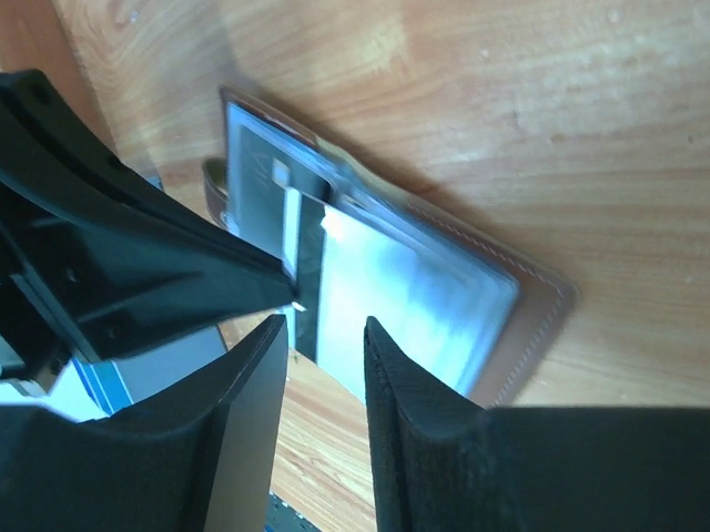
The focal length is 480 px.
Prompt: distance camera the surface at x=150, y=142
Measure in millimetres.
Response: 296 mm.

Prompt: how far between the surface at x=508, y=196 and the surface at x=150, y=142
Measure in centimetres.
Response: 24.4 cm.

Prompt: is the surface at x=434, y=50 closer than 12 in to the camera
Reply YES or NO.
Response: YES.

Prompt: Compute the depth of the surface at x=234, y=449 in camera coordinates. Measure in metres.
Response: 0.079 m.

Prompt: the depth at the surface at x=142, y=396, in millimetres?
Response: 292 mm.

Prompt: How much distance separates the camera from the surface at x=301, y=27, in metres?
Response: 0.166 m.

